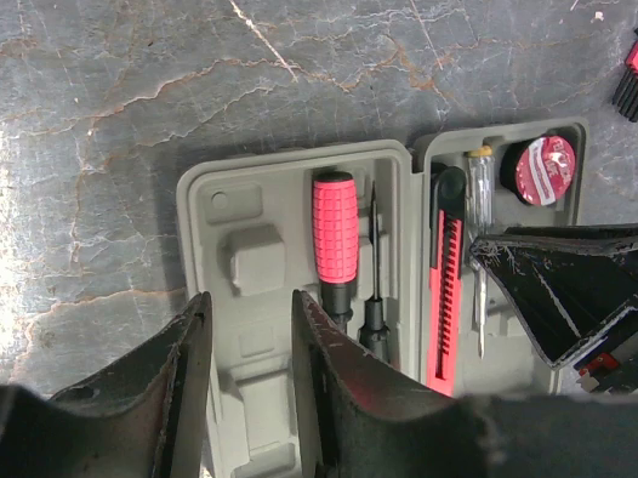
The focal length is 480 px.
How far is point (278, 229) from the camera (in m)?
0.244
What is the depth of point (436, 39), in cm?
25.8
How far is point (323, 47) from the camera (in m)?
0.237
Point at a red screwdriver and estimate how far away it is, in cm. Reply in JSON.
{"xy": [336, 228], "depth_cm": 23.7}
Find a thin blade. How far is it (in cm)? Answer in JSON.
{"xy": [375, 263], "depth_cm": 25.6}
